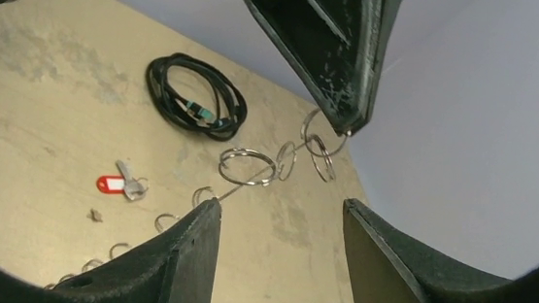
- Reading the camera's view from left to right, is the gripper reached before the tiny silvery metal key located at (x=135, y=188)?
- no
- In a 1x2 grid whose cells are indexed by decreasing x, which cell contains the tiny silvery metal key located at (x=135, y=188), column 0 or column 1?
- column 1
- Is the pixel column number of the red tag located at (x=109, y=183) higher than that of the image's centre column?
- no
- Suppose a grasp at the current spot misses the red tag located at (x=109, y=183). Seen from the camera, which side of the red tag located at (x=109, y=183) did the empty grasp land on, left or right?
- right
